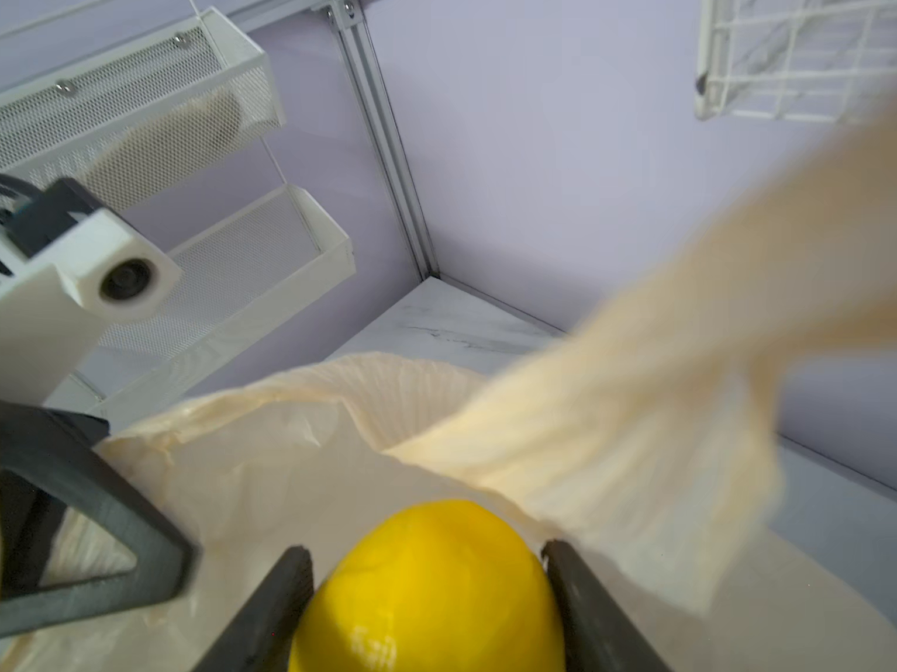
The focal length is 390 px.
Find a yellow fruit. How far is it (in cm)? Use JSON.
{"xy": [433, 617], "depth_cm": 6.9}
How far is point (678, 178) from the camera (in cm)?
30.4
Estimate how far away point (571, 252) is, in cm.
43.1
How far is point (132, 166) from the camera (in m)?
0.321
